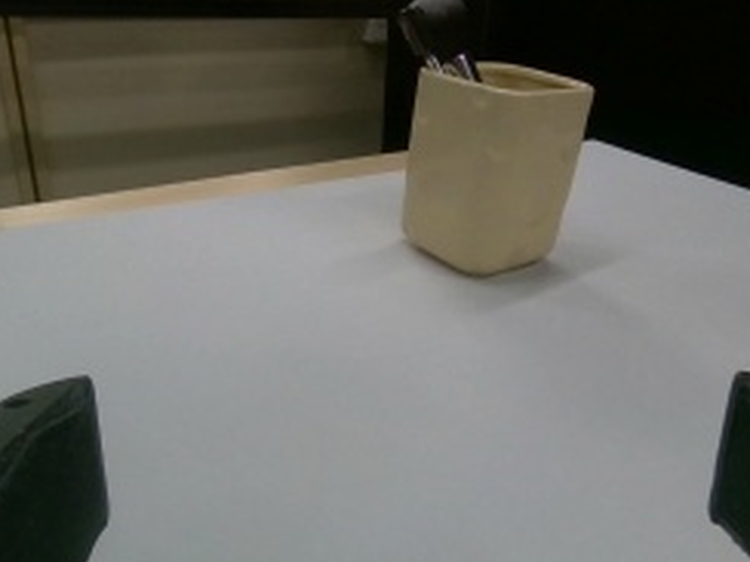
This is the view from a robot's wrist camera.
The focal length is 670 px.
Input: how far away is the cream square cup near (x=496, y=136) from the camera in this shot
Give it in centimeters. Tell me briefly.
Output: From the viewpoint of this photo, the cream square cup near (x=496, y=136) is 35.6 cm away.
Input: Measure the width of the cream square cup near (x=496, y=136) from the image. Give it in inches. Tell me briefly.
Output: The real width of the cream square cup near (x=496, y=136) is roughly 3.9 in.
